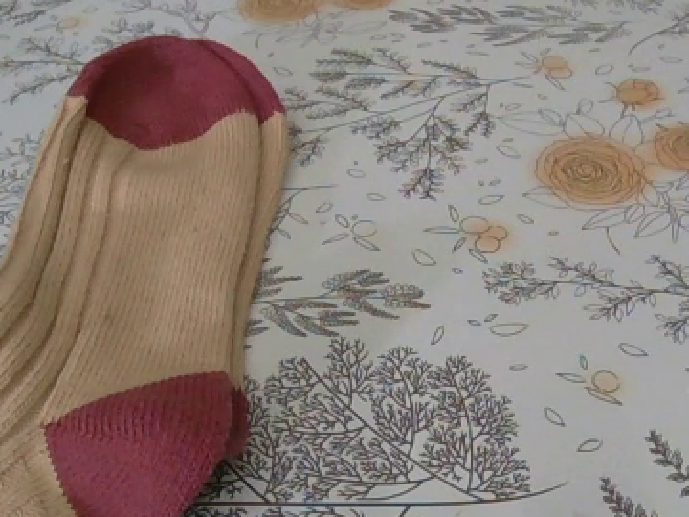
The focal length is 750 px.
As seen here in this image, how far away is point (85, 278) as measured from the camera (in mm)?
233

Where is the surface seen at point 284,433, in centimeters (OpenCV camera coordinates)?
(-1.6, 4.7, 20.0)

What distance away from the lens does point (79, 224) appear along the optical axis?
247 mm

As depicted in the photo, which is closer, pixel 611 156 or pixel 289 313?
pixel 289 313

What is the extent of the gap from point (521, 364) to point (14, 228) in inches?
6.26

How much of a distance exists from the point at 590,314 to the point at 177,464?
0.124 meters

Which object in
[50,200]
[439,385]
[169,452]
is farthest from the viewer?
[50,200]

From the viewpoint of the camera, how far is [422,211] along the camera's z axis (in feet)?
0.842

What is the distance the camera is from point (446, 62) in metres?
0.322

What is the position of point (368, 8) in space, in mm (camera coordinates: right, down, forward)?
(12, -118, 358)

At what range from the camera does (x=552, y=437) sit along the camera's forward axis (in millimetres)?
191

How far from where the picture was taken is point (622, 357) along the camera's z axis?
207mm

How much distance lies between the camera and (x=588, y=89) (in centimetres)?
30.0

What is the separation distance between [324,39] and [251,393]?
188mm

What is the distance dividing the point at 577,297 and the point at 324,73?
15.5 centimetres

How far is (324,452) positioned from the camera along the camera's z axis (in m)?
0.195

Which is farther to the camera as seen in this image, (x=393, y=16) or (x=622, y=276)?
(x=393, y=16)

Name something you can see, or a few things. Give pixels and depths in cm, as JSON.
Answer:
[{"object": "tan sock", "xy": [98, 290], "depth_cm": 23.0}]
